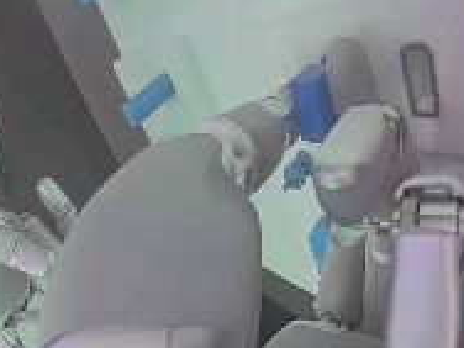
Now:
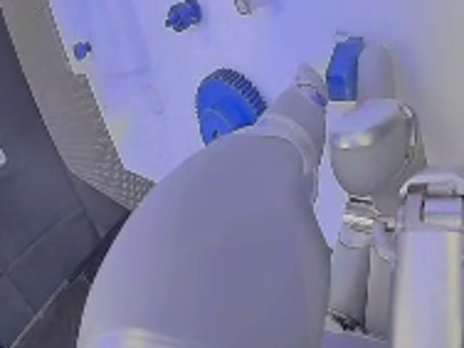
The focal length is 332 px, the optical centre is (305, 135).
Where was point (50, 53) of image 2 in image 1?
[129, 127]
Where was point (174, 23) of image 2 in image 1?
[293, 186]
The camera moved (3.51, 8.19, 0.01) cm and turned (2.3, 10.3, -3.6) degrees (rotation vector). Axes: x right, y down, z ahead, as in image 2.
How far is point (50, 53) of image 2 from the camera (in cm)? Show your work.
Match in image 1: (129, 127)
Lens distortion: too large to triangulate
Depth ~ 38.1 cm
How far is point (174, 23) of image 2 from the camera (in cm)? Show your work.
Match in image 1: (293, 186)
Lens distortion: too large to triangulate
Depth ~ 18.2 cm
